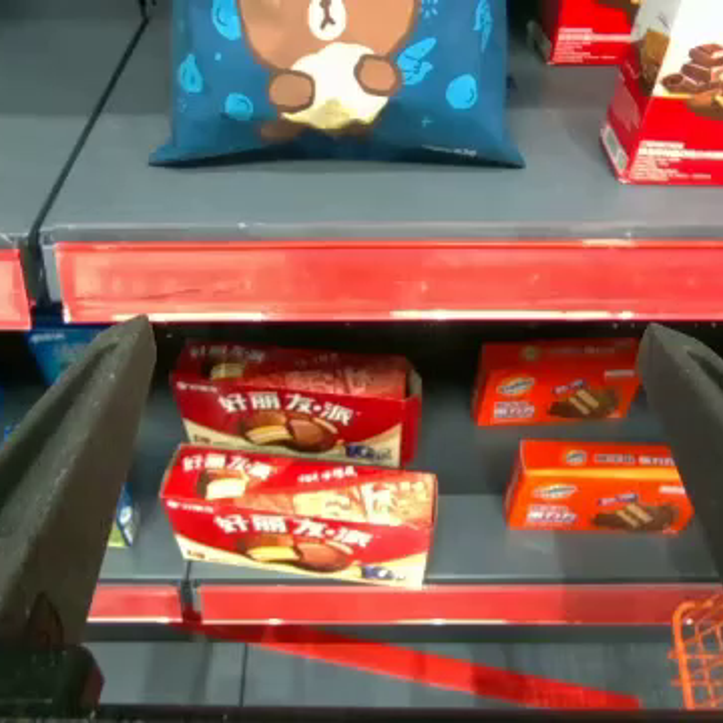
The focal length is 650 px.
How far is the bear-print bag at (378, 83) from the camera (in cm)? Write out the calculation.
True size ≈ 17.2 cm
Opposite edges: (171, 83), (505, 83)
Size in pixels = 505 - 171 = 334 px
Depth = focal length · true size / size in pixels = 650 · 17.2 / 334 = 33.5 cm
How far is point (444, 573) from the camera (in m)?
0.640
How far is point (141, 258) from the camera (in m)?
0.332
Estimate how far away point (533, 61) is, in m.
0.450
